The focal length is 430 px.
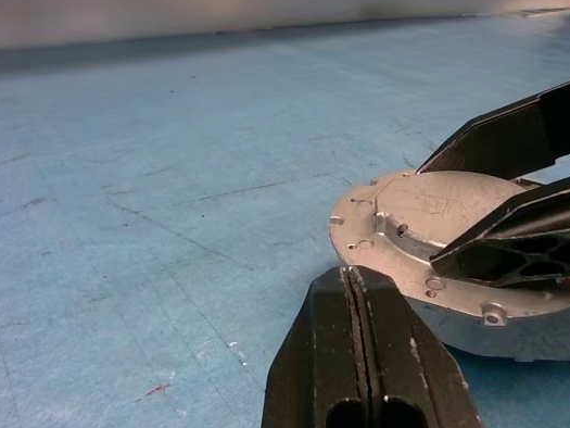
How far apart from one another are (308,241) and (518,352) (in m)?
0.105

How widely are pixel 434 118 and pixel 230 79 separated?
7.59 inches

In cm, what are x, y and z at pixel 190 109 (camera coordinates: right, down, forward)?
(-7.4, -8.3, 34.2)

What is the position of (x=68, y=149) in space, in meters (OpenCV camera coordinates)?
(-0.139, -0.042, 0.281)

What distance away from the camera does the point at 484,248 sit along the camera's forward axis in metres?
0.116

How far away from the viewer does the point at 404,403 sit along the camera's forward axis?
58mm

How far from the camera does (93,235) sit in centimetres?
20.4

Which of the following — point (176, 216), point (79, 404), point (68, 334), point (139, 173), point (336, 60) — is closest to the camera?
point (79, 404)

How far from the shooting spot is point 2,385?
137 mm

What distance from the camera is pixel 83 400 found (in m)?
0.131

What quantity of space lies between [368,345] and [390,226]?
6.9 centimetres

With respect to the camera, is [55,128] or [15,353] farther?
[55,128]

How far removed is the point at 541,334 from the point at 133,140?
0.262 m

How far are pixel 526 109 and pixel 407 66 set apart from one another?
1.146 feet

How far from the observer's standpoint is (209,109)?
1.124 ft

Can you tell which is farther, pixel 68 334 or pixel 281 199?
pixel 281 199

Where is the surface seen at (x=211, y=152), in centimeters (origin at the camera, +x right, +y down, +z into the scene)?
(-4.7, -3.9, 27.6)

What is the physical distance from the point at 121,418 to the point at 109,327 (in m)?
0.039

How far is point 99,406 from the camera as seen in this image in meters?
0.129

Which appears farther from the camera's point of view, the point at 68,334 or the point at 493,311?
the point at 68,334

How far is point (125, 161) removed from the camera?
0.267 m

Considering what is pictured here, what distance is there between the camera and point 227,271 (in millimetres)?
181

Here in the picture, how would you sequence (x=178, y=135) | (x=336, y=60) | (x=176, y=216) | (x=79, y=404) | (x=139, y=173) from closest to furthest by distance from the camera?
(x=79, y=404) < (x=176, y=216) < (x=139, y=173) < (x=178, y=135) < (x=336, y=60)
